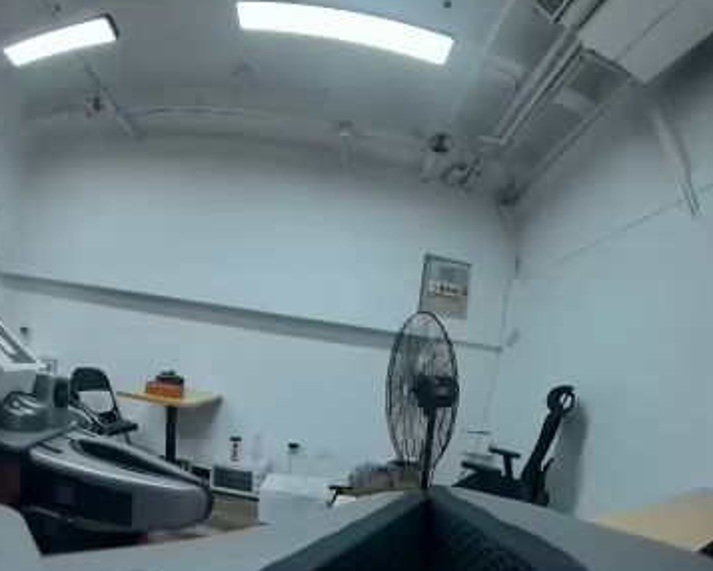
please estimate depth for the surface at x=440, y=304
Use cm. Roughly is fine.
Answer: 246 cm or so.
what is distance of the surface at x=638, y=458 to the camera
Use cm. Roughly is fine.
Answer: It's about 88 cm away.
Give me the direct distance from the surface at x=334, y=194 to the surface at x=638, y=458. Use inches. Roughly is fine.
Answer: Somewhere around 112 in.
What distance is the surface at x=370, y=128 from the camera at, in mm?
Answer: Its depth is about 2521 mm.
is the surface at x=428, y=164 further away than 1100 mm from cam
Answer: yes
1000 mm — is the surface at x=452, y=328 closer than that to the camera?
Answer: no
